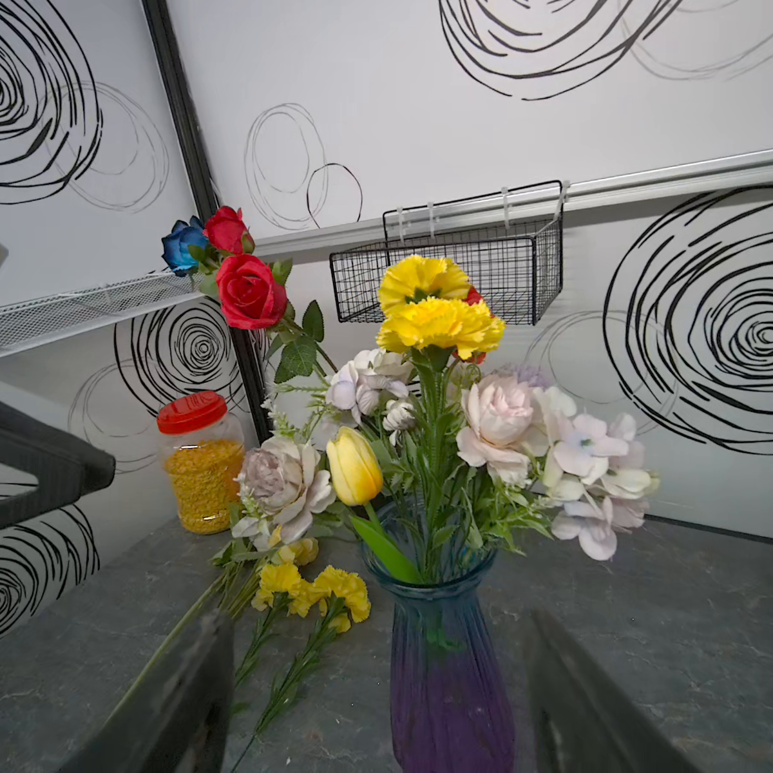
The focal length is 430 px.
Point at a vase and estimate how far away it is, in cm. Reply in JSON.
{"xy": [451, 720], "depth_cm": 32.5}
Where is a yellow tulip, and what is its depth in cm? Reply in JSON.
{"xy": [357, 481], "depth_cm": 26.9}
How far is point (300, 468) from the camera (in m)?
0.270
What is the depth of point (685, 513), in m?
0.614
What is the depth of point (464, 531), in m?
0.295
